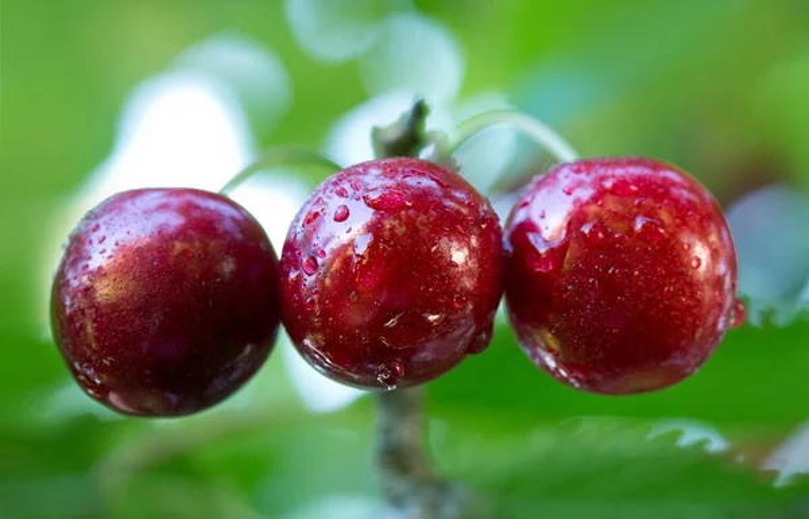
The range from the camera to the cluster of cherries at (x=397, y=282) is 10.7 cm.
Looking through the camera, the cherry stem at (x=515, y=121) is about 13.4 cm away.
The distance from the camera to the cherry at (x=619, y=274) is 11.1 cm.
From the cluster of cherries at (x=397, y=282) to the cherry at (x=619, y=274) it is 1.9 cm.
